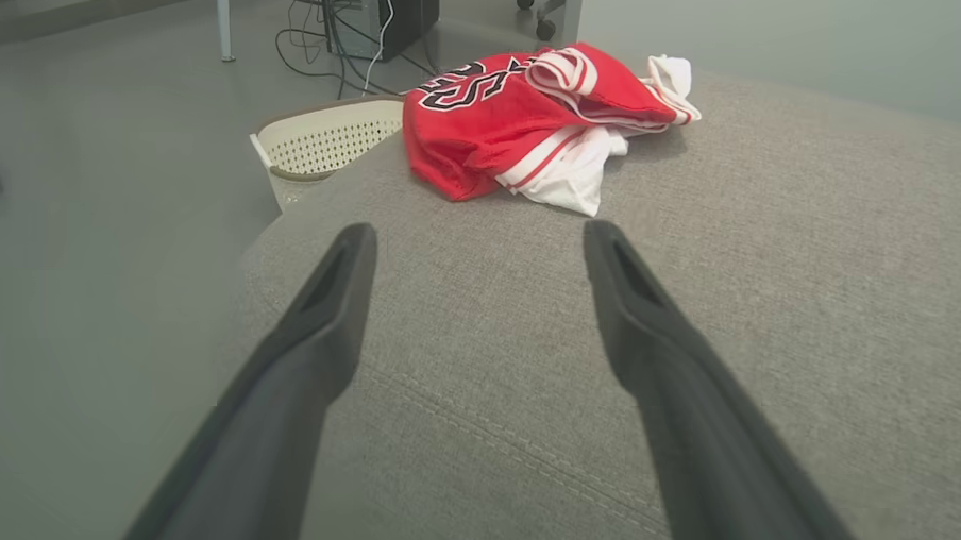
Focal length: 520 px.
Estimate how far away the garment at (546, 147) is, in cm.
34.6
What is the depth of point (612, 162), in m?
0.365
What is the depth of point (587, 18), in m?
0.897
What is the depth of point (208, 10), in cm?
192.9
